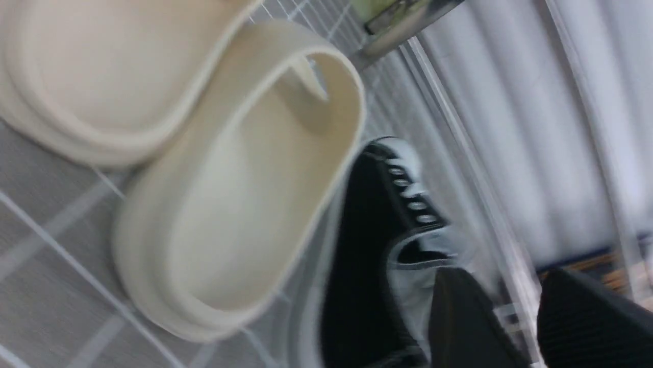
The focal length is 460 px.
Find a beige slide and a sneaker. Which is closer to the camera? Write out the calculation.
Beige slide: at (221, 211), depth: about 24.0 cm
Sneaker: at (363, 295), depth: about 27.8 cm
Depths: 24.0 < 27.8
Closer: beige slide
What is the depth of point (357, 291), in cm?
28.3
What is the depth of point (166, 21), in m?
0.259
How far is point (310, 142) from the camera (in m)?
0.322
